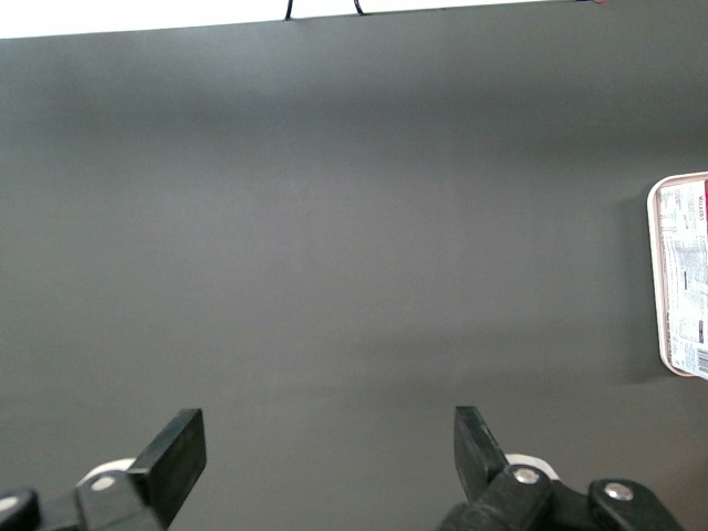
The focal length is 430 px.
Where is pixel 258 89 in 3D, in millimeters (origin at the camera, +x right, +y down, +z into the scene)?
(-130, -241, 564)

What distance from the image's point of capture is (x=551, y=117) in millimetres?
561

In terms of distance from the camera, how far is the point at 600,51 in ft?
1.832

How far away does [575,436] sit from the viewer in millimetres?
587

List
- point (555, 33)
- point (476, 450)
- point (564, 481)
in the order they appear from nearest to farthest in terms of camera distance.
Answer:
1. point (476, 450)
2. point (555, 33)
3. point (564, 481)

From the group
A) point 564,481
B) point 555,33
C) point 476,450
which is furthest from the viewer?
point 564,481

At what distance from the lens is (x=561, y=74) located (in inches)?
22.03

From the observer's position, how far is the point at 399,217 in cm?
57.1

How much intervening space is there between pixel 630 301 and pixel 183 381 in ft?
2.014

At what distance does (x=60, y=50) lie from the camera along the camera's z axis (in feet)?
1.848

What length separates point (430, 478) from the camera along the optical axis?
23.57 inches

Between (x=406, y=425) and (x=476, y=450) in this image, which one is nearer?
(x=476, y=450)

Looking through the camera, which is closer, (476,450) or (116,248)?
(476,450)

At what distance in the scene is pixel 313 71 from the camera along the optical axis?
56.3 centimetres

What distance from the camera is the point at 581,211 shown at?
567mm

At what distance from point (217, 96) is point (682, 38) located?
611 mm

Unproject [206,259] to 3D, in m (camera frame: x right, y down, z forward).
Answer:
(-0.203, -0.016, 0.576)

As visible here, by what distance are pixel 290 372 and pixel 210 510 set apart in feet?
0.770

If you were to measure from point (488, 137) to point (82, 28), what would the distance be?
555 mm

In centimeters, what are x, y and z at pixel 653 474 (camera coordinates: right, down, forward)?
(41.3, 28.3, 59.5)

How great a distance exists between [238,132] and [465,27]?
1.079 feet

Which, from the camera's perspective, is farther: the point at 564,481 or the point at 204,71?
the point at 564,481

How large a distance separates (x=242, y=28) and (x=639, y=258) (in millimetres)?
607
